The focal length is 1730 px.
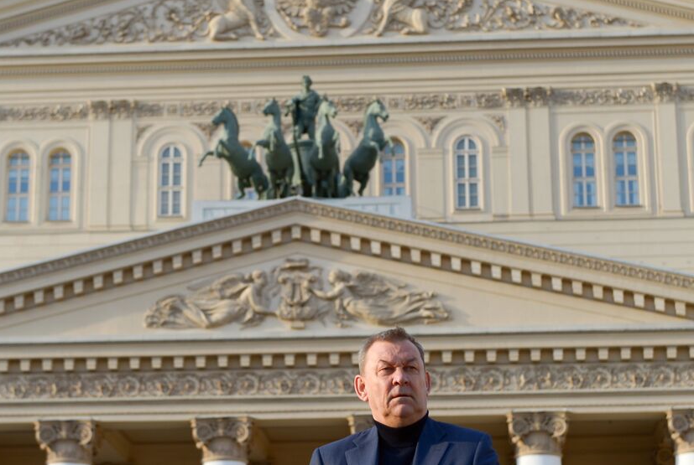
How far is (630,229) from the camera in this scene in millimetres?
37856

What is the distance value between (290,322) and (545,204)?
407 inches

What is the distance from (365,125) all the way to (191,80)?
6.47m

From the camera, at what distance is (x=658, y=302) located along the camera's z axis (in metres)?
29.7

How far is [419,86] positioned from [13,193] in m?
9.49

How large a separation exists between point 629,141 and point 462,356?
11.2 metres

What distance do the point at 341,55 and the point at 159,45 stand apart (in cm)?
417

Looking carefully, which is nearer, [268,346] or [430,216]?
[268,346]

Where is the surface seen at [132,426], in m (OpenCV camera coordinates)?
(-3.77, 3.41, 30.20)

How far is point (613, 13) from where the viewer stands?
129 feet

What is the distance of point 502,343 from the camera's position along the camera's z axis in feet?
96.9

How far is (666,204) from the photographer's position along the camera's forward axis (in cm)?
3820

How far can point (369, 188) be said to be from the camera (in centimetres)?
3824

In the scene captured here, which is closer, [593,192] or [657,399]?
[657,399]

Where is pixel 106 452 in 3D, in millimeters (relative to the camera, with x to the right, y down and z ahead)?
(-4589, 4188, 32789)

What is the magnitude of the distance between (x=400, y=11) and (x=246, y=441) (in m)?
13.5

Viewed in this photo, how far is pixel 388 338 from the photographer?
6195 millimetres

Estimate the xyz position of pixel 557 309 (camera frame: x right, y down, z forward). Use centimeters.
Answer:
(363, 133, 2986)

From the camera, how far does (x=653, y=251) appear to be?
37.5 m

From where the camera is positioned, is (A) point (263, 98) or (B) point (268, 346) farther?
(A) point (263, 98)

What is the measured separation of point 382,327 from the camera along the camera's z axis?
96.3 feet
